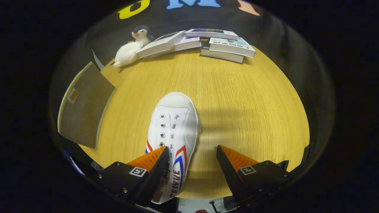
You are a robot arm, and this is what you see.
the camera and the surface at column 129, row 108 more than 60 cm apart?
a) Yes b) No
b

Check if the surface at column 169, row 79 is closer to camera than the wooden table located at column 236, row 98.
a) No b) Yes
a

